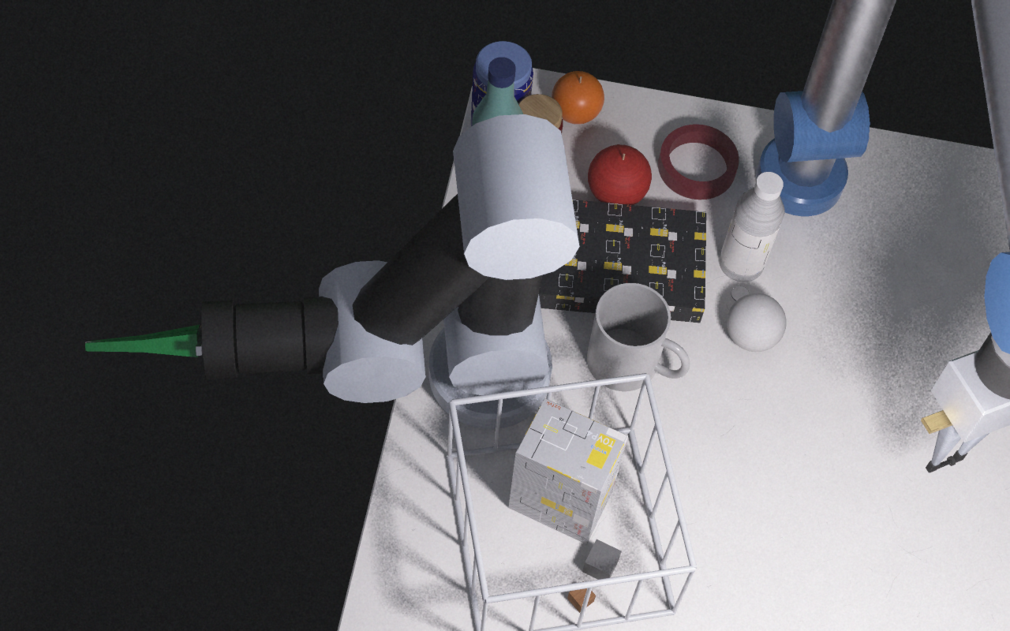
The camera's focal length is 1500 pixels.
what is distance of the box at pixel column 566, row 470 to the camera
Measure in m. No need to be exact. 1.5 m
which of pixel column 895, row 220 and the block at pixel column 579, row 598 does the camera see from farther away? Pixel column 895, row 220
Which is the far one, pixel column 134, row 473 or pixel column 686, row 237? Pixel column 134, row 473
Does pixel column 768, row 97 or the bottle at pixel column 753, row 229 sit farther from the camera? Pixel column 768, row 97
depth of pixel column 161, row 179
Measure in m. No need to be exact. 2.7 m
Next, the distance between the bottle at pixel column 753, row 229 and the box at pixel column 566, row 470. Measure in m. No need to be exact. 0.4 m
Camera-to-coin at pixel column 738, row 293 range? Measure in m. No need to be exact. 1.8 m
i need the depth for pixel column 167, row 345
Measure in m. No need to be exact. 1.6 m
